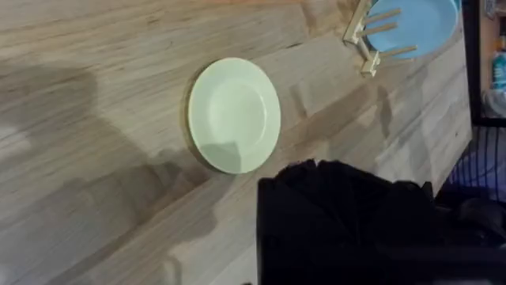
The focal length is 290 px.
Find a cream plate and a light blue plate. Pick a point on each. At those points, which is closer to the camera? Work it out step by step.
Cream plate: at (234, 113), depth ≈ 29.1 cm
Light blue plate: at (428, 19), depth ≈ 39.1 cm
Comparison: 29.1 < 39.1
Answer: cream plate
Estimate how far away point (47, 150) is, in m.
0.19
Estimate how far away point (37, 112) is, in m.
0.19
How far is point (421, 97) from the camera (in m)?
0.62
